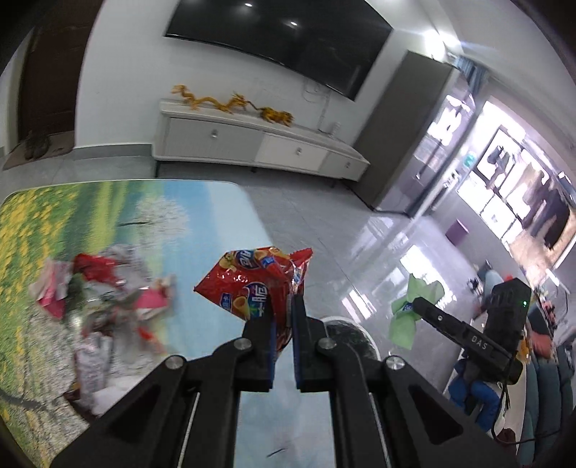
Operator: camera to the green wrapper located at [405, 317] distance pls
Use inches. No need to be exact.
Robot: 8 in.
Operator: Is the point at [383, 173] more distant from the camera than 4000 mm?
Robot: Nope.
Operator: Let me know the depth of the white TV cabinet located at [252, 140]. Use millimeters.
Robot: 1262 mm.
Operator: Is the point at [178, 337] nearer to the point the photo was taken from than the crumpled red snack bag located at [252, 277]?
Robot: Nope.
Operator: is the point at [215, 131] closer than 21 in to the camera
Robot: Nope.
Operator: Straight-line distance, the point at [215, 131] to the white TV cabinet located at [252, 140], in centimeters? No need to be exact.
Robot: 25 cm.
